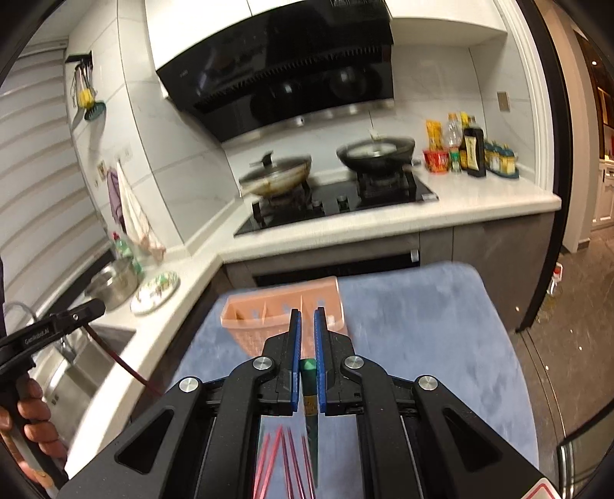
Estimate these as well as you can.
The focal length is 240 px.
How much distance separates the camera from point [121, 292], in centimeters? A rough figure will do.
67 cm.

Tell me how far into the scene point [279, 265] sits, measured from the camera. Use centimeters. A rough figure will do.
81 cm.

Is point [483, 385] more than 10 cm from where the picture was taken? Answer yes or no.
Yes.

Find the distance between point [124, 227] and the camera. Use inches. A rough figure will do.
29 in.

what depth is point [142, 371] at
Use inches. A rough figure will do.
16 in.

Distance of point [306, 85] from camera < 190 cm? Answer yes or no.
Yes.

